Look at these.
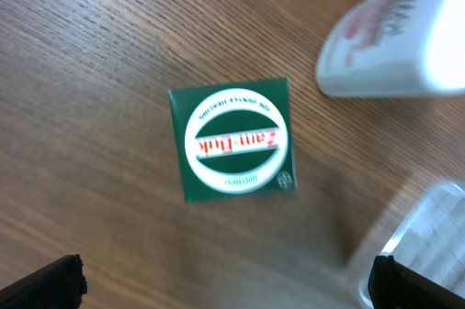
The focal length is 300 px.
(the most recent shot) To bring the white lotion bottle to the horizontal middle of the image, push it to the left.
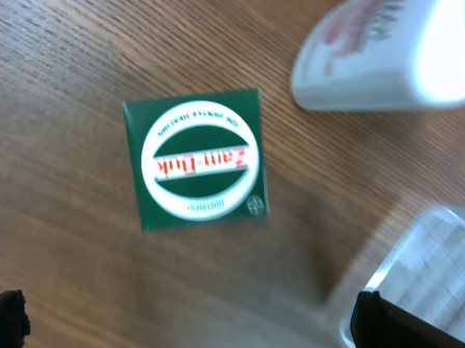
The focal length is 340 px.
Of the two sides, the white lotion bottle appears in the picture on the right.
